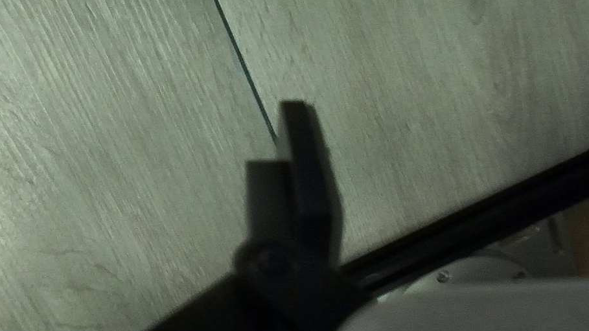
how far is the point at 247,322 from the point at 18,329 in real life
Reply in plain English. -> distance from the point at 18,329 to the point at 247,322 is roughly 36.8 centimetres
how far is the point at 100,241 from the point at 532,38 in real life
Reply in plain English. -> distance from the point at 532,38 to the point at 100,241 is roughly 29.0 centimetres
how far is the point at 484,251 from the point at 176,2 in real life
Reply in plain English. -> distance from the point at 176,2 to the point at 484,251 is roughly 26.8 centimetres
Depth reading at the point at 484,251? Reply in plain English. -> The distance between the camera and the point at 484,251 comes out to 48.9 centimetres.
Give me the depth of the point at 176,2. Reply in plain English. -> The range from the camera to the point at 176,2 is 36.9 centimetres.
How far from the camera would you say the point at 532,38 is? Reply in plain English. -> The range from the camera to the point at 532,38 is 43.7 centimetres.
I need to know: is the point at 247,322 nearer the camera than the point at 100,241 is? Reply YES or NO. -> YES
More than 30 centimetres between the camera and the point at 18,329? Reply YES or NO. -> YES
